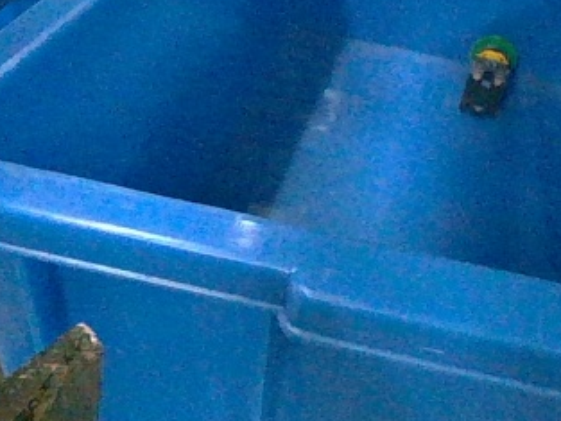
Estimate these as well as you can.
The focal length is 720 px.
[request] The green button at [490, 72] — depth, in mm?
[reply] approximately 542 millimeters
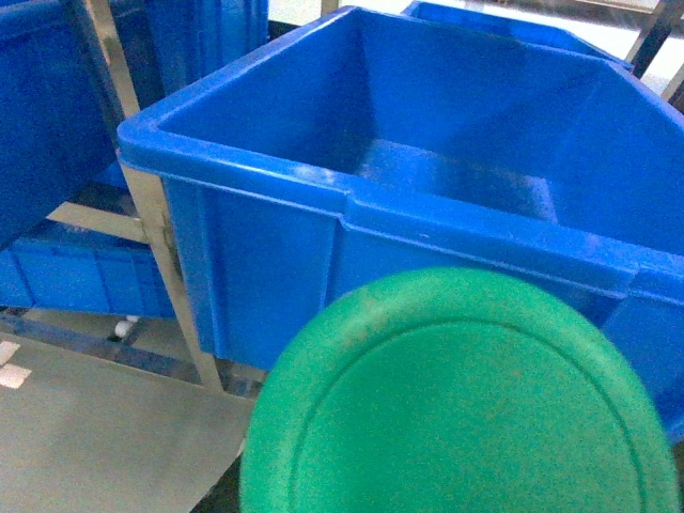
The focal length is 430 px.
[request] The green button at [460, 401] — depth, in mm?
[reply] approximately 96 millimeters
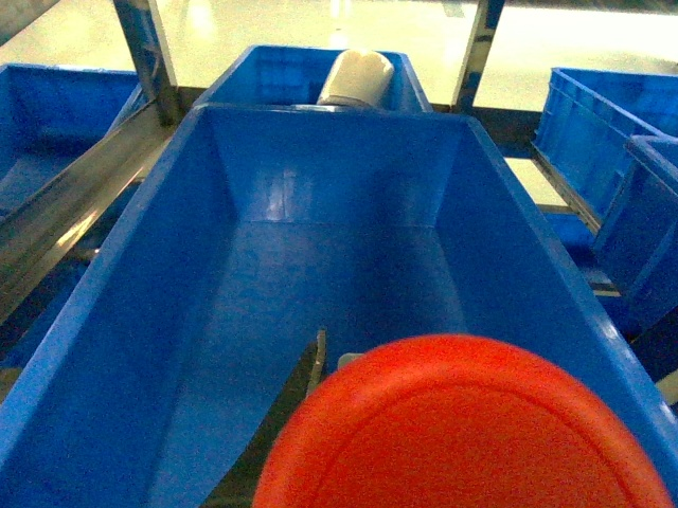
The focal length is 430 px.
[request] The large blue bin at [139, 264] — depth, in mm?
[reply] approximately 332 millimeters
